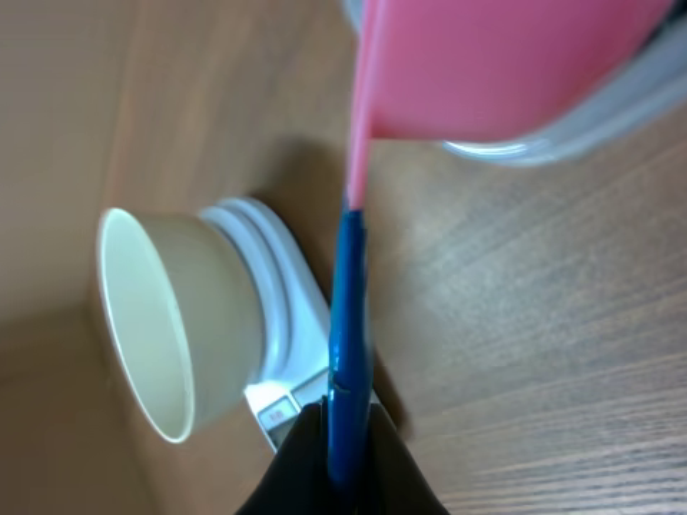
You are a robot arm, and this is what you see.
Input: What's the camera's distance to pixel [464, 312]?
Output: About 239 millimetres from the camera.
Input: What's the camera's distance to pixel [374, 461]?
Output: About 69 millimetres from the camera.
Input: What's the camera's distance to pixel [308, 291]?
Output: About 308 millimetres from the camera.
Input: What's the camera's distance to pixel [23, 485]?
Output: About 827 millimetres from the camera.
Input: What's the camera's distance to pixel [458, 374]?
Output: About 251 millimetres from the camera.
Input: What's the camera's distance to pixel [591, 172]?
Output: About 179 millimetres from the camera.
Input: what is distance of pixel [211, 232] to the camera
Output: Around 315 millimetres.
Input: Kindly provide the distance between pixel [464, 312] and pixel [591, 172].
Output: About 93 millimetres.
